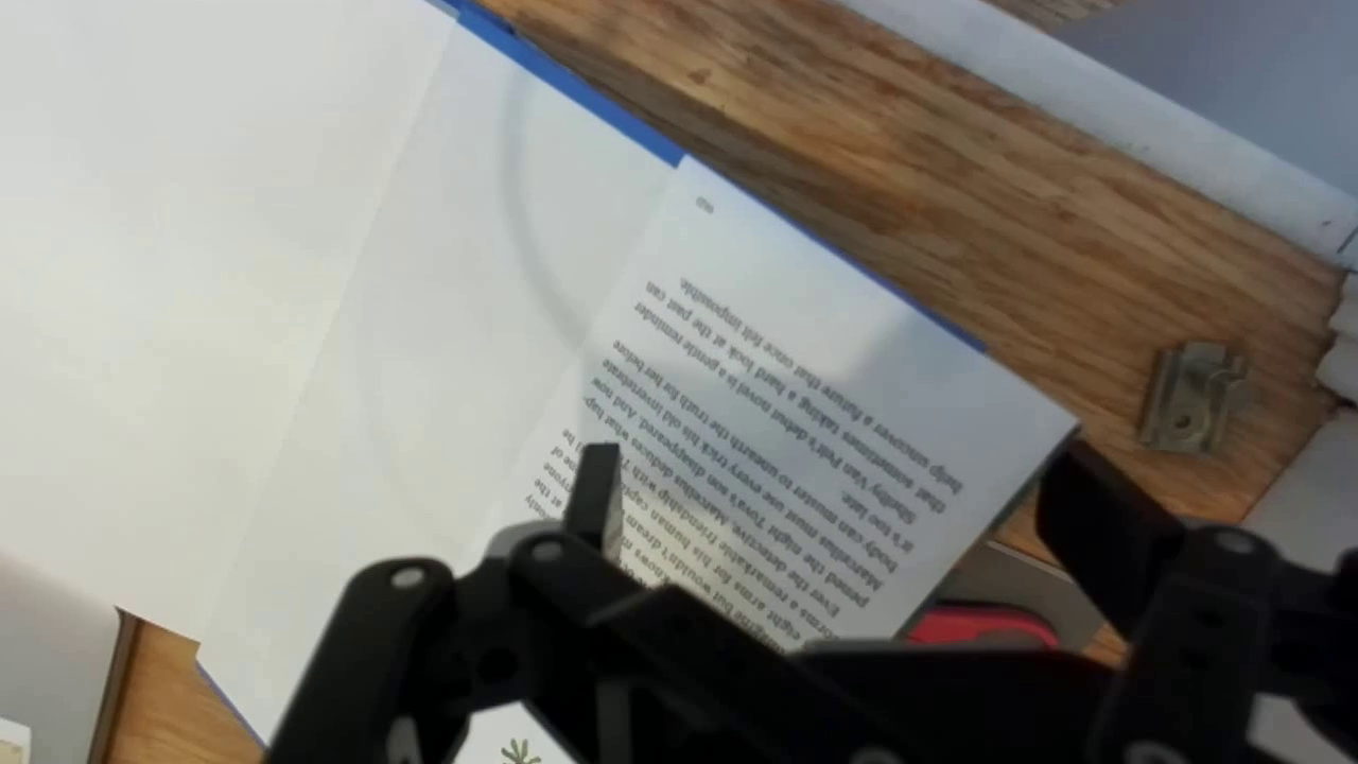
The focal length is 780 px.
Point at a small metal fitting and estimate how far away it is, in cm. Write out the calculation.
Position in the image: (1188, 407)
Edges: (1181, 453), (1208, 341)
Apparent size = √((1208 - 1181)² + (453 - 341)²) = 115 px
Real size ≈ 3.5 cm
Depth = focal length · real size / apparent size = 780 · 3.5 / 115 = 23.7 cm
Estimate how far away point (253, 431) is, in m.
0.244
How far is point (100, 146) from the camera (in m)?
0.218
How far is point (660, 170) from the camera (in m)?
0.170
